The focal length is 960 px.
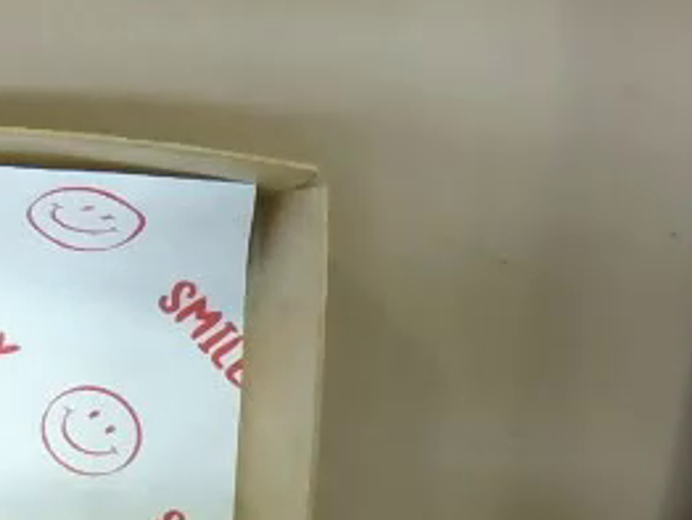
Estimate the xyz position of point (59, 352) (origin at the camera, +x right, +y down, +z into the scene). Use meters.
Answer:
(-0.047, 0.015, 0.152)

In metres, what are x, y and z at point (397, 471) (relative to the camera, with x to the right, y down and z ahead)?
(0.009, 0.037, 0.165)

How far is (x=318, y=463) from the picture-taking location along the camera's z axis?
16.5 centimetres

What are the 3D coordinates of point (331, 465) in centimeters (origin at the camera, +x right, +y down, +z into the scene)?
(-0.2, 3.6, 16.5)

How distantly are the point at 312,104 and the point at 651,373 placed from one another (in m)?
0.07

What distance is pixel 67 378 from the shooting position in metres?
0.15

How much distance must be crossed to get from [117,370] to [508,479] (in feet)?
0.23

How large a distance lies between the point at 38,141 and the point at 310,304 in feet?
0.15

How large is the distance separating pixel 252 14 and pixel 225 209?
3.1cm

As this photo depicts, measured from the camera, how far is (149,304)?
14.9 centimetres

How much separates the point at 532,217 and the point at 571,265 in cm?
1.1

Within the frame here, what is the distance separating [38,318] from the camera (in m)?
0.15

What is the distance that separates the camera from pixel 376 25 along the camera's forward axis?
5.73 inches

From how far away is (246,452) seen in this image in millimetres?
158

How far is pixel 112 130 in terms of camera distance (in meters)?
0.15

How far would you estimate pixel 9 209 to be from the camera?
0.449 ft

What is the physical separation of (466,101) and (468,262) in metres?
0.03

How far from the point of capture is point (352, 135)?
150mm
